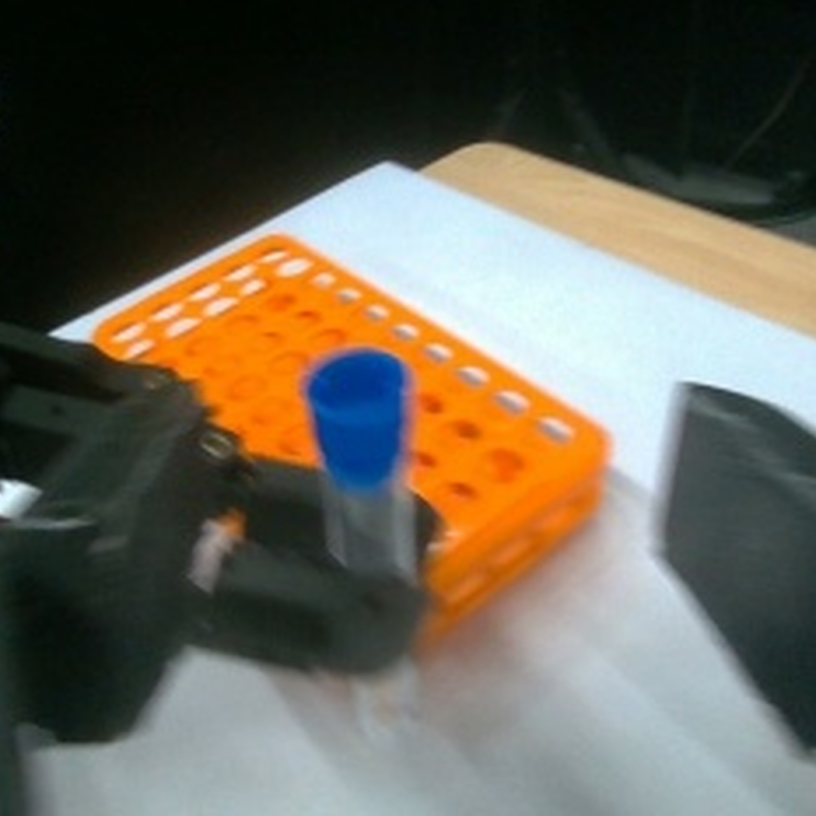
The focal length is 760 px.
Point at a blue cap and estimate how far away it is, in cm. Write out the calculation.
Pixel: (358, 386)
Edge pixels: (357, 351), (357, 488)
Size in the image = 488 - 351 = 137 px
Physical size: about 2.1 cm
Depth = focal length * physical size / size in the image = 760 * 2.1 / 137 = 11.6 cm
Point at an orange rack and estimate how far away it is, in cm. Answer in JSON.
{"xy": [271, 306], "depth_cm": 38.4}
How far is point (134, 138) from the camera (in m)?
1.043
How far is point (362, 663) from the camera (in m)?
0.138
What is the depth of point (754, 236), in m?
0.461
